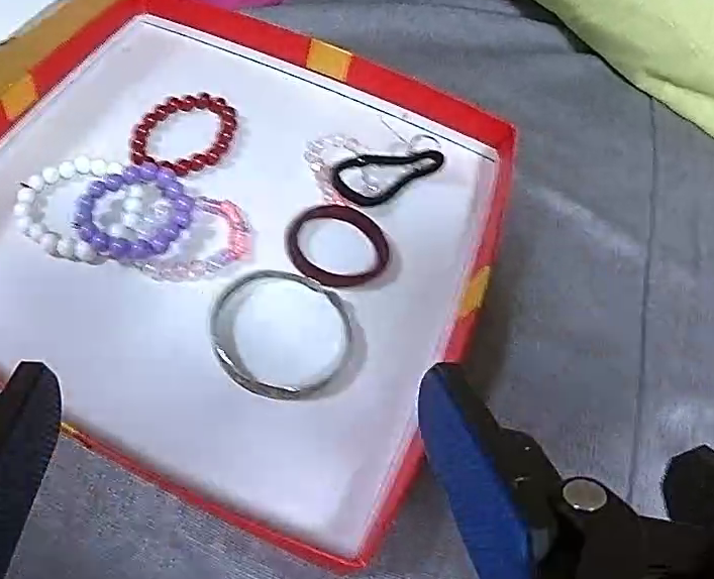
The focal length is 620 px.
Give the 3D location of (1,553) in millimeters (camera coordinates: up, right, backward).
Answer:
(-40, -48, -73)

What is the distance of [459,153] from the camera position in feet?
1.21

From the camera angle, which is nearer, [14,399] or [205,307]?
[14,399]

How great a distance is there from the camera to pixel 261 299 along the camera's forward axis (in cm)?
28.0

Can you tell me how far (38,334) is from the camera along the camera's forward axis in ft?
0.81

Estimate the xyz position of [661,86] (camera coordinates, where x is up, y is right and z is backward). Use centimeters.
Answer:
(17.3, 28.9, -50.2)

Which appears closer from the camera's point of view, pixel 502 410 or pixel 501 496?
pixel 501 496

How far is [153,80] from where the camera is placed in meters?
0.35

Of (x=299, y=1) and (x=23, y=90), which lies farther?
(x=299, y=1)

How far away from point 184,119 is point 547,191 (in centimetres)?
23.0

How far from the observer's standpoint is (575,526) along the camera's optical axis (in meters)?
0.08

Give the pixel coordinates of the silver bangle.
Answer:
(284, 337)

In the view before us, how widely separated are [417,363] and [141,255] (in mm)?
137

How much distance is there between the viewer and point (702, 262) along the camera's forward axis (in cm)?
39.2

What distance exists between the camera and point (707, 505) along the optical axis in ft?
0.37

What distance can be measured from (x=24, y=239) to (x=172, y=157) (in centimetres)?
9.1

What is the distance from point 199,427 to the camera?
244 mm

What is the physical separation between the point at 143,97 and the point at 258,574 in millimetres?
268
